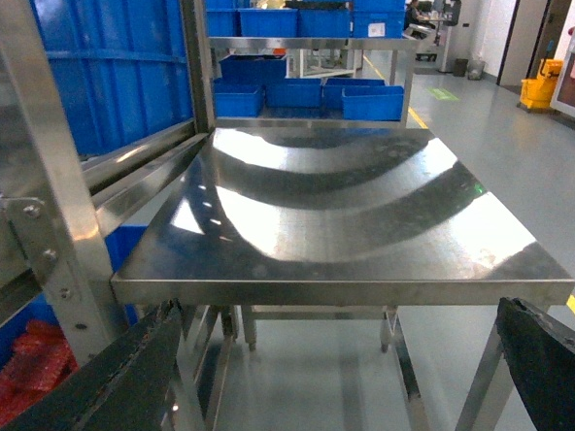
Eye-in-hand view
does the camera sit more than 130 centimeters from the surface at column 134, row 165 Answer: no
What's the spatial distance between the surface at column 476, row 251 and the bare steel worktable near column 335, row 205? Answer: about 22.3 centimeters
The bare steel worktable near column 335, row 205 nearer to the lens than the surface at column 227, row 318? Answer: yes
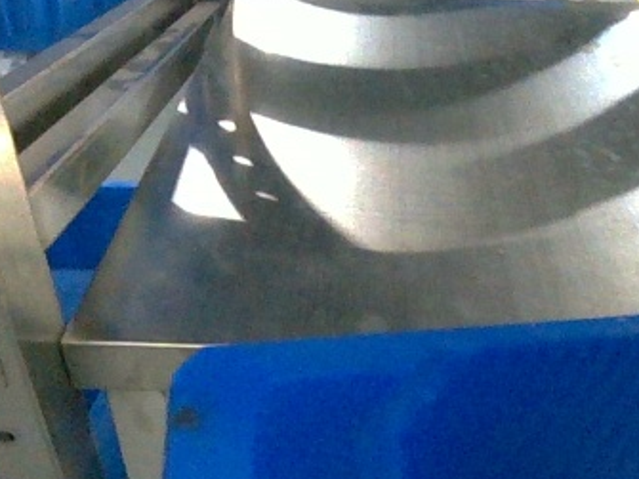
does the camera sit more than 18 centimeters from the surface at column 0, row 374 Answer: yes
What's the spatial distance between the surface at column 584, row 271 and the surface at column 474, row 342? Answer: about 41.9 centimeters
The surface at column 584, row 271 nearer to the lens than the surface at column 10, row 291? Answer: no
